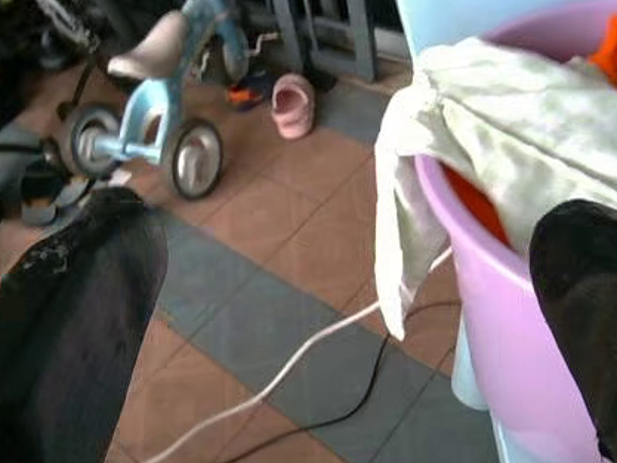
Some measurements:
Question: From the camera's point of view, is the point at (312, 240) or the pale cream cloth at (548, 151) farther away?
Answer: I think the point at (312, 240).

Question: So how far away from us is the point at (98, 145) in this picture?
Answer: Roughly 130.1 cm from the viewpoint.

Question: What's the z-distance of the point at (215, 333) from the camera?
Answer: 105.8 cm, roughly.

